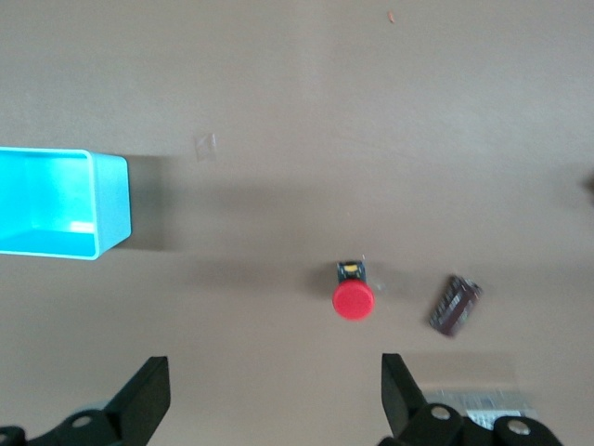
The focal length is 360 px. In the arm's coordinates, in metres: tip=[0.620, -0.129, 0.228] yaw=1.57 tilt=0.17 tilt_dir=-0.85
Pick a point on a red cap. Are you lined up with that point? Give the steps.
Red cap: pixel (354, 299)
Spot straight below the gripper: (318, 239)
Offset right in the image ~ 0.038 m
Offset up in the image ~ -0.038 m
Image right, in the arm's axes = (cos(yaw), sin(yaw)) = (cos(1.57), sin(1.57)) = (0.001, 1.000)
Image up, in the arm's axes = (-sin(yaw), cos(yaw)) = (-1.000, 0.001)
Move = offset right * image right + offset up * image up = 0.038 * (0.001, 1.000) + (-0.038) * (-1.000, 0.001) = (0.038, 0.038) m
Target = tip + move = (0.620, -0.129) + (0.038, 0.038) = (0.658, -0.091) m
Length of the move = sqrt(0.038**2 + 0.038**2) = 0.054 m
Lined up (within 0.02 m)? 0.054 >= 0.02, so no
